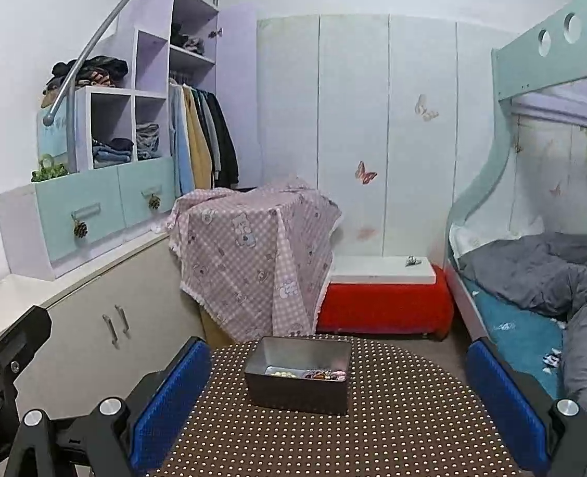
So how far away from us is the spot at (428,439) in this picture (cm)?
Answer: I'd say 32.5 cm.
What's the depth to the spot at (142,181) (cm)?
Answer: It's 117.9 cm away.
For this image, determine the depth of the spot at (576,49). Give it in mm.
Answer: I'd estimate 597 mm.
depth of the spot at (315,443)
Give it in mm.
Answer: 348 mm.
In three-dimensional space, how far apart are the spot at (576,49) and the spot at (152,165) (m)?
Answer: It's about 1.651 m.
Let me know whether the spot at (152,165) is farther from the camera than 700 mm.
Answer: Yes.
